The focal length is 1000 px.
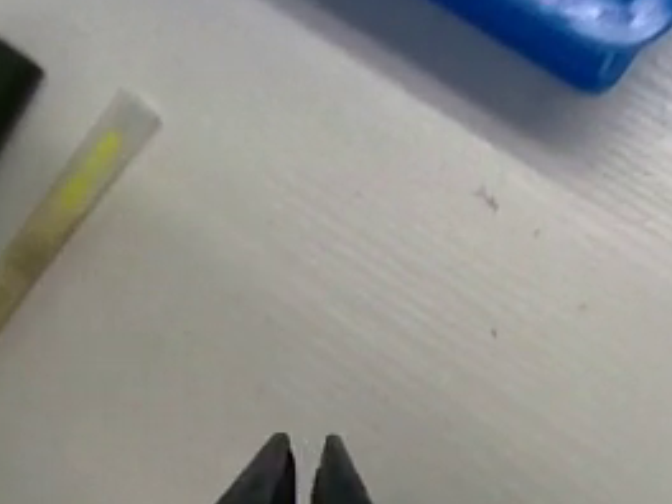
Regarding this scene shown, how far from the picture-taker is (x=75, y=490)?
11.86 inches

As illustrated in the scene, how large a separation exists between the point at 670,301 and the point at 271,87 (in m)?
0.126

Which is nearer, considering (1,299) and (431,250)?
(431,250)

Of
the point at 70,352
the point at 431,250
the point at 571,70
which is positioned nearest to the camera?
the point at 571,70

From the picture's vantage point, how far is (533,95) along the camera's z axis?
0.274 metres

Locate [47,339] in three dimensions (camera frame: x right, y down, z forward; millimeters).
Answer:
(-88, 27, 303)

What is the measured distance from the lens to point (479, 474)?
277mm

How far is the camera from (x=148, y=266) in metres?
0.297

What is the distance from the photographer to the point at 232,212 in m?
0.291

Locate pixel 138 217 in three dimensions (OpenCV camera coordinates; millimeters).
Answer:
(-58, -10, 297)

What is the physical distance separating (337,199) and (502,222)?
47 mm

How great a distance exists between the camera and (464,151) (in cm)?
27.8

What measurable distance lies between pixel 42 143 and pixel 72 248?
3.2cm

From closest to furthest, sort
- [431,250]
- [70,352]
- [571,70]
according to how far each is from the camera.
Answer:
[571,70], [431,250], [70,352]

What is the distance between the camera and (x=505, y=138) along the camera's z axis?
0.905ft

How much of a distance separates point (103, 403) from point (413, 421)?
94 mm

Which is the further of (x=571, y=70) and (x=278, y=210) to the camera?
(x=278, y=210)

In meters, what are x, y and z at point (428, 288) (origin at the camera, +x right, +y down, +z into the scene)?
(0.026, 0.011, 0.280)

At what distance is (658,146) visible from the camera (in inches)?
10.55

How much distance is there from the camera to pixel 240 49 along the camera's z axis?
291mm

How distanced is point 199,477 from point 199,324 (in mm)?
46

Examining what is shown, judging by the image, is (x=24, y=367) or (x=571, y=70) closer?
(x=571, y=70)

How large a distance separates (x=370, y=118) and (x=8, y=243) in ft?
0.382
